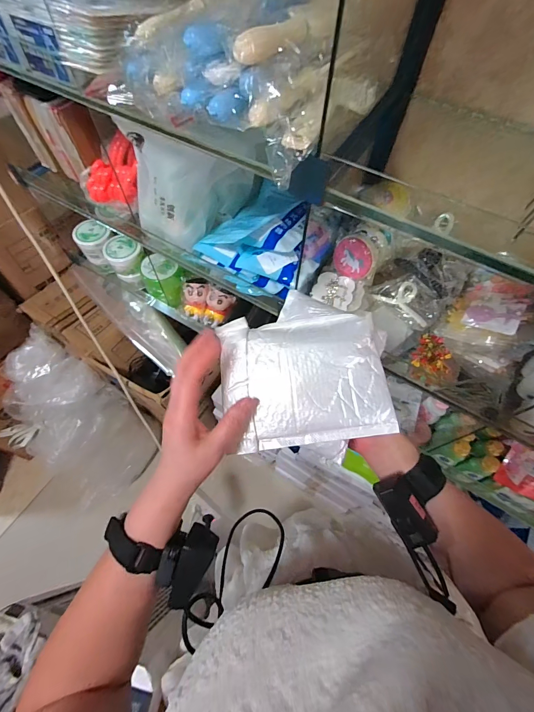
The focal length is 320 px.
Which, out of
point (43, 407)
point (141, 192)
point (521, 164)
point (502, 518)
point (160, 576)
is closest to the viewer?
point (160, 576)

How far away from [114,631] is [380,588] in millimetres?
226

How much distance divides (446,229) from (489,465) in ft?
1.434

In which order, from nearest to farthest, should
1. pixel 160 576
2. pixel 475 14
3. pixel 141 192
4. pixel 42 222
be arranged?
1. pixel 160 576
2. pixel 475 14
3. pixel 141 192
4. pixel 42 222

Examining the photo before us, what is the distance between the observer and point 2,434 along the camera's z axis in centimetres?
107.5

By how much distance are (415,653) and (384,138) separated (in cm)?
58.6

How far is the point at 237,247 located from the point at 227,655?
51.8 centimetres

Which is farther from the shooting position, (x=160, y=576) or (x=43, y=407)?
(x=43, y=407)

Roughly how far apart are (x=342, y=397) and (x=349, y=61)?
0.362 meters

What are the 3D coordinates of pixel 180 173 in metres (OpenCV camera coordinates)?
(-0.129, -0.274, 0.483)

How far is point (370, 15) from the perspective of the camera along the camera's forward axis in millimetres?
392

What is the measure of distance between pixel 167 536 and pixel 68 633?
0.111 meters

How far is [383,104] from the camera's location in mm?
442

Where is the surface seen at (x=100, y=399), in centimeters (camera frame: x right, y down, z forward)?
(-57.4, 15.0, 111.1)

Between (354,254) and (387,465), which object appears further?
(354,254)

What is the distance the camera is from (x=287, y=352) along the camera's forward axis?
1.077 feet

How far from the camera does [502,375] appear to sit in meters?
0.501

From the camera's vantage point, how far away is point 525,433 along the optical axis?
0.466 m

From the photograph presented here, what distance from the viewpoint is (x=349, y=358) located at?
327 mm

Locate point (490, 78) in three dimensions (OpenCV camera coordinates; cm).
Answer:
(27.0, -33.5, 38.9)

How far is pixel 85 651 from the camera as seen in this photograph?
0.268 meters

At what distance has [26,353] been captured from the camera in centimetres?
97.3
